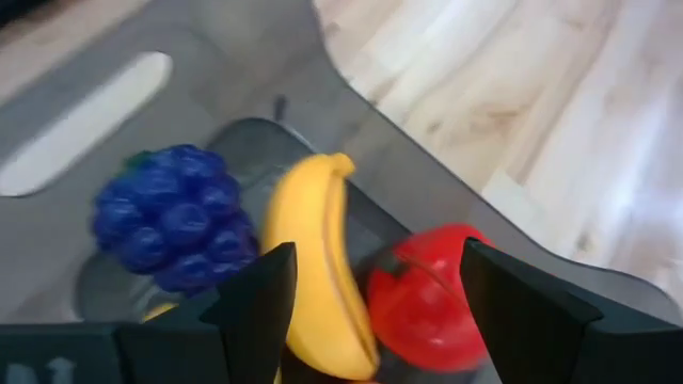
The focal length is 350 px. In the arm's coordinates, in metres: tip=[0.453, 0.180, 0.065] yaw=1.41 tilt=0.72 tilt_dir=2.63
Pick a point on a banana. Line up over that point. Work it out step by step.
Banana: pixel (315, 256)
Going straight down, the gripper lands at: (351, 265)
Error right in the image ~ -0.014 m
Error up in the image ~ 0.002 m
Image right, in the arm's axes = (cos(yaw), sin(yaw)) = (cos(1.41), sin(1.41)) = (0.160, 0.987)
Image up, in the arm's axes = (-sin(yaw), cos(yaw)) = (-0.987, 0.160)
Move = error right * image right + error up * image up = -0.014 * (0.160, 0.987) + 0.002 * (-0.987, 0.160) = (-0.004, -0.013) m
Target = tip + move = (0.453, 0.180) + (-0.004, -0.013) = (0.449, 0.167) m
Length of the move = sqrt((-0.004)**2 + (-0.013)**2) = 0.014 m
Lined up already (within 0.02 m)? 0.014 < 0.02, so yes
